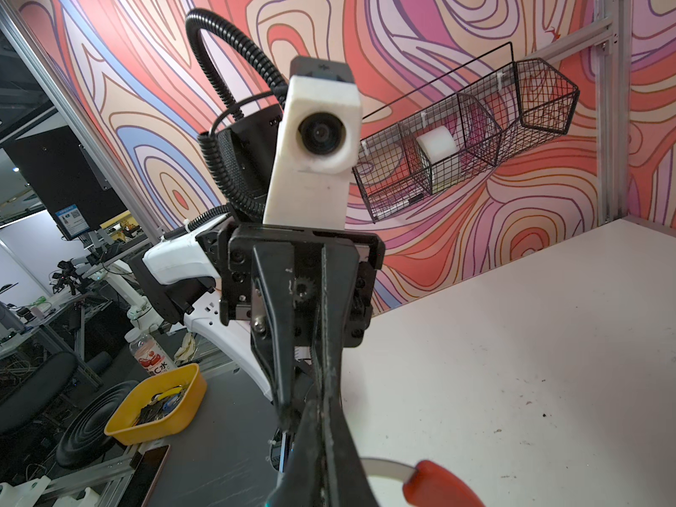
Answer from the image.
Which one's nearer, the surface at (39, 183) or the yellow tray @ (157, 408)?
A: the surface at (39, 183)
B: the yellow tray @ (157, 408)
A
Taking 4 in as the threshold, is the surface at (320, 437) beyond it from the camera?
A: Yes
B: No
B
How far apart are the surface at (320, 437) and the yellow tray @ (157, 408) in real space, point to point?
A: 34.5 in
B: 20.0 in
A
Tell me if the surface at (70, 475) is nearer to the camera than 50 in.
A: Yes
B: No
A
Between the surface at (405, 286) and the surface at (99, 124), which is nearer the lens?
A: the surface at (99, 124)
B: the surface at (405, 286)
A
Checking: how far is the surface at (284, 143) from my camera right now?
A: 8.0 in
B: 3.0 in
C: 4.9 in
C
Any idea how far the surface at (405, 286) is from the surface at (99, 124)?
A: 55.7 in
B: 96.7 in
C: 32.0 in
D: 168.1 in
C
